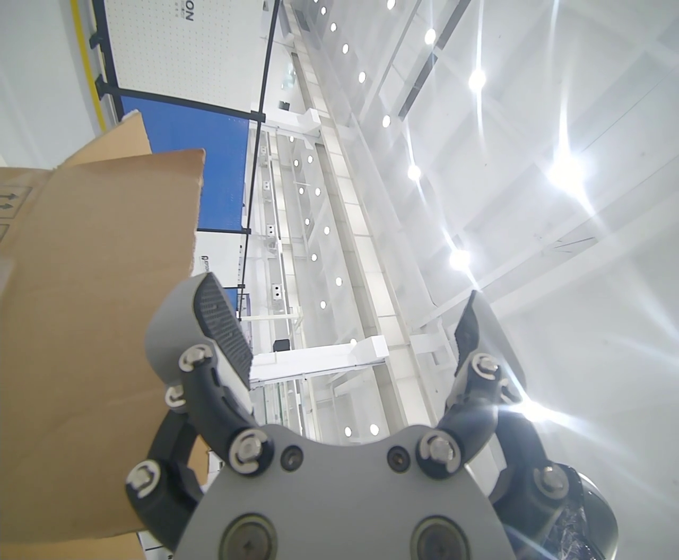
| the point at <596, 146> range from camera | 316 centimetres |
| camera depth of the point at <420, 291> | 634 centimetres |
| the point at <543, 277> distance to camera | 383 centimetres |
| the point at <446, 120> depth value | 529 centimetres |
| Euclidean the point at <420, 291>–the point at <599, 153> | 410 centimetres |
| the point at <599, 153> vs the point at <509, 262> nearer | the point at <599, 153> |
